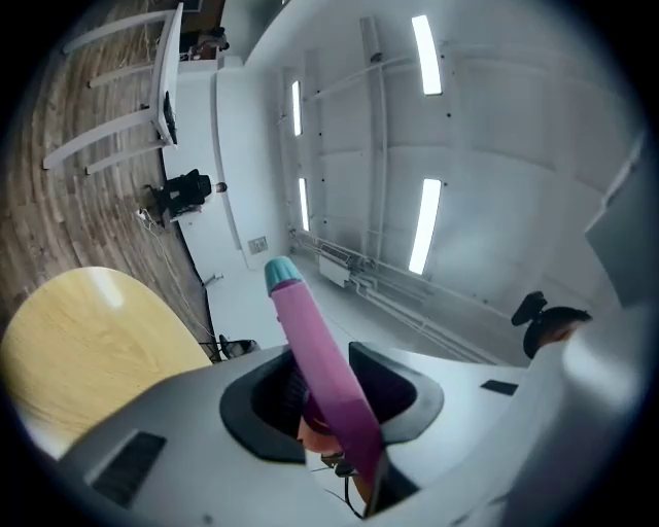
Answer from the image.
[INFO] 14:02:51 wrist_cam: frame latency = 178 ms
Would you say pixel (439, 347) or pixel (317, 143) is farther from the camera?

pixel (317, 143)

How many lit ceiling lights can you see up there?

There are four lit ceiling lights.

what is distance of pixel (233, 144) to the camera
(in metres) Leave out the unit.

3.27

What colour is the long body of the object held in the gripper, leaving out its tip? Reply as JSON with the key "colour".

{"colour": "pink"}

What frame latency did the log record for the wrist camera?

178 ms

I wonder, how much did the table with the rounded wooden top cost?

I can't tell from the photo what the table cost.

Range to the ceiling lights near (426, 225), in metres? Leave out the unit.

1.78

